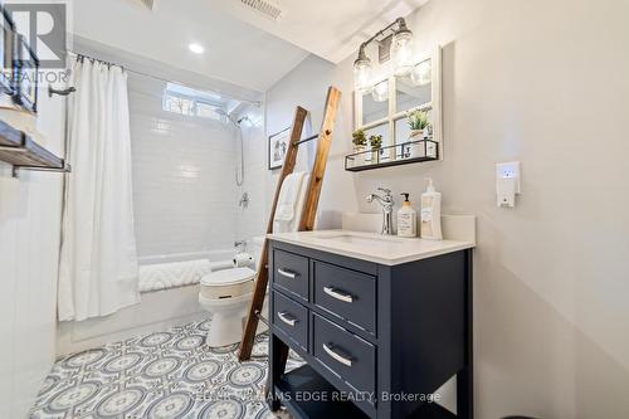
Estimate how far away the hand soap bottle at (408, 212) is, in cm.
125.7
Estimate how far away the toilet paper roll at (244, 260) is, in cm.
250.9
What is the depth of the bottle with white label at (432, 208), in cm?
116.2
